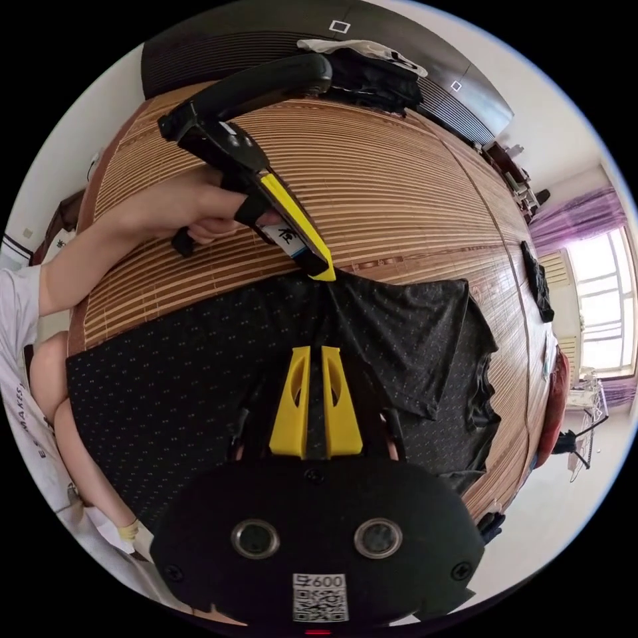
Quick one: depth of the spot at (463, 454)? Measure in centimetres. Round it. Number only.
30
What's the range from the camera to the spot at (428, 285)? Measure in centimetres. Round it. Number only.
29
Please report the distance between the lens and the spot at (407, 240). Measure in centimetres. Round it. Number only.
31
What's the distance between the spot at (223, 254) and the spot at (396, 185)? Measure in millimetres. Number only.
377
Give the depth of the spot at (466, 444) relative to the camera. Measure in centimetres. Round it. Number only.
30
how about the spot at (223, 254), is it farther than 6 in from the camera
yes
